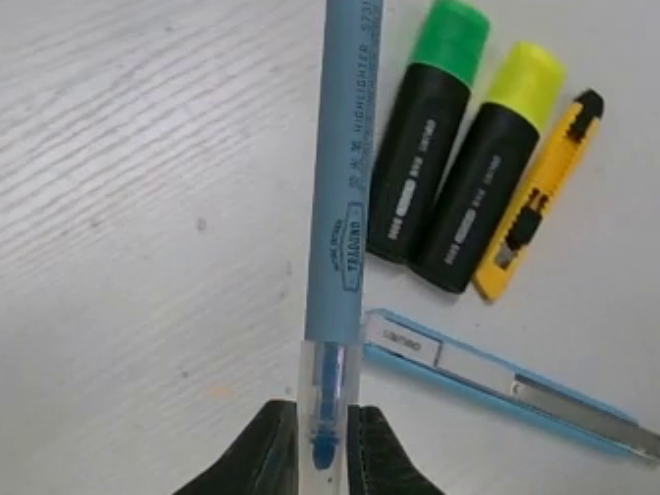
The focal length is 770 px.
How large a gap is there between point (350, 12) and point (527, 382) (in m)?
0.180

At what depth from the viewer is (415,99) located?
11.48 inches

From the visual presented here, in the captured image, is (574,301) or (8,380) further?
(574,301)

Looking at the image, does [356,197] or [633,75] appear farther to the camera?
[633,75]

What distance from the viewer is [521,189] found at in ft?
1.017

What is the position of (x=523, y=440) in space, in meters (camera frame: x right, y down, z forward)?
(0.074, 0.074, 0.287)

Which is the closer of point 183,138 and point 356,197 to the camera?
point 356,197

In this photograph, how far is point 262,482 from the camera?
0.099m

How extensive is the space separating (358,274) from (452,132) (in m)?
0.155

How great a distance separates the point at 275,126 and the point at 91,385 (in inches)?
4.41

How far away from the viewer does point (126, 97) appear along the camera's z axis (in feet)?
0.886

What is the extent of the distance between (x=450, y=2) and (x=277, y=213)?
108 mm

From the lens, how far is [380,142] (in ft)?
0.981

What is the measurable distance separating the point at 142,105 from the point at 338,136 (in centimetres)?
13.9

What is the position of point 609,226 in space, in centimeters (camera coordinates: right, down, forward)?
(11.8, -0.9, 32.4)

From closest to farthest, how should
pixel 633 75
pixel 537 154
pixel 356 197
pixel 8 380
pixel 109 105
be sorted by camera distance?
pixel 356 197 < pixel 8 380 < pixel 109 105 < pixel 537 154 < pixel 633 75

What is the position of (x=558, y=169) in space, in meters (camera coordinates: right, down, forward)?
(0.094, -0.031, 0.317)

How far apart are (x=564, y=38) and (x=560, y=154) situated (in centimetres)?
5.6

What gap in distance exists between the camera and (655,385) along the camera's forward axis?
0.312m

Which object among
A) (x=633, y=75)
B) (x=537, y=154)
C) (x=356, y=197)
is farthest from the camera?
(x=633, y=75)

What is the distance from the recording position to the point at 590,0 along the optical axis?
0.348 meters

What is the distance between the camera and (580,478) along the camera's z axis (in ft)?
0.954

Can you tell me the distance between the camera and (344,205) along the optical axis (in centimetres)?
15.0
